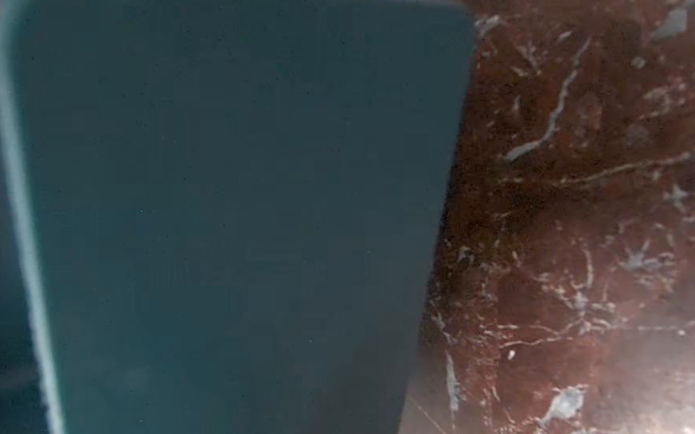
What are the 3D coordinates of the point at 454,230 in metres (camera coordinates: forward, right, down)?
(0.183, 0.036, 0.005)

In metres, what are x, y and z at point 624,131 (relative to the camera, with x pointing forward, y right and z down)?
(0.137, 0.069, -0.019)

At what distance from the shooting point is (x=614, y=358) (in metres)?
0.15

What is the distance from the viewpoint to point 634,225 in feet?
0.45

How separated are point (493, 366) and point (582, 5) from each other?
4.09 inches

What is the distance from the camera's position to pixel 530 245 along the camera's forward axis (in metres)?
0.16

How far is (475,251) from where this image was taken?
0.18m

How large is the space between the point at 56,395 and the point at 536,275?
13.5 centimetres

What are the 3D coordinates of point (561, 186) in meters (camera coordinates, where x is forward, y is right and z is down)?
(0.151, 0.059, -0.007)

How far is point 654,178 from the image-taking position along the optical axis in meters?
0.13

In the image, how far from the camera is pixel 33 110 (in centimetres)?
5.2

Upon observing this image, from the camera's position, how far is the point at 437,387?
200 millimetres

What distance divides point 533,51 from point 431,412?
0.13m

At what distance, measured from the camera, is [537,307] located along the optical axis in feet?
0.53

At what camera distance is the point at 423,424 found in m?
0.21
